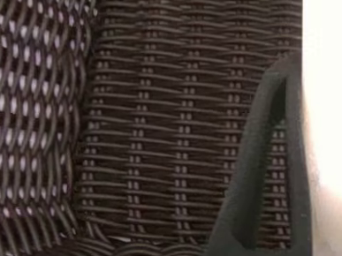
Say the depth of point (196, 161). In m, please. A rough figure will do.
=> Approx. 0.25 metres
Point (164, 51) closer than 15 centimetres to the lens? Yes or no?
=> No
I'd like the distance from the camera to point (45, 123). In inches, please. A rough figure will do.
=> Approx. 10 inches
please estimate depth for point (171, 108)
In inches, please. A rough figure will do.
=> Approx. 10 inches
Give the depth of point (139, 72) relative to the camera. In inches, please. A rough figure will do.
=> Approx. 11 inches
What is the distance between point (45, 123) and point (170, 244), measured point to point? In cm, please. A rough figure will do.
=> Approx. 7 centimetres
